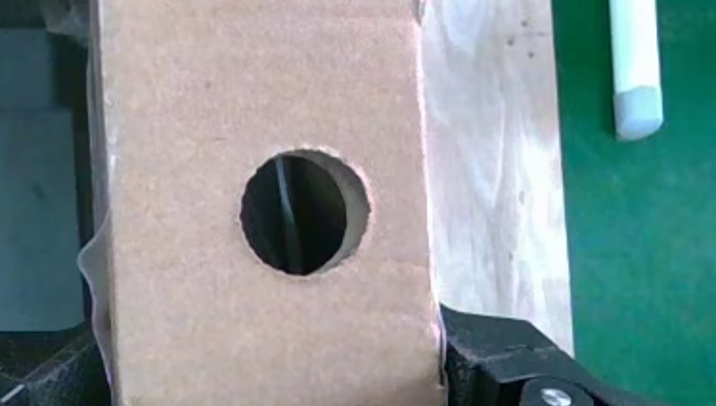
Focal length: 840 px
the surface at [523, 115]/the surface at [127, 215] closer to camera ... surface at [127, 215]
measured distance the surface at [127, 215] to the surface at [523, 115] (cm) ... 103
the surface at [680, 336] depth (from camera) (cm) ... 130
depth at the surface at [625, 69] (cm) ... 124
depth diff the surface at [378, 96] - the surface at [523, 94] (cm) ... -98
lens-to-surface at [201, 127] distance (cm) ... 12
